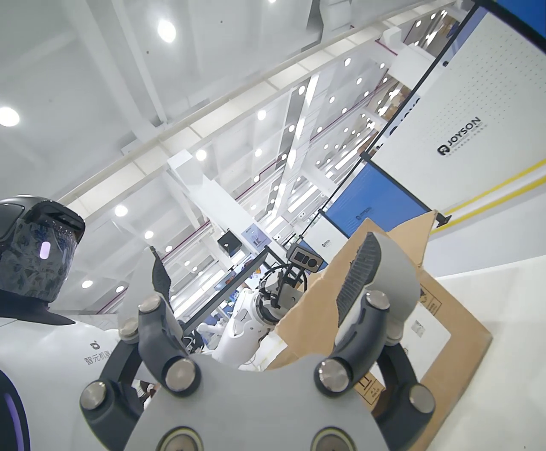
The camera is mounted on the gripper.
Which lies at a shorter distance from the camera: pixel (469,292) or the box at (431,307)? Answer: box at (431,307)
Which lies at a shorter distance from the camera: pixel (371,176) or pixel (222,33)? Answer: pixel (371,176)
Which lies at a shorter distance from the camera: pixel (297,71) or pixel (158,19)? Answer: pixel (158,19)
Which lies at a shorter distance from the camera: pixel (66,163) or pixel (399,15)? Answer: pixel (66,163)
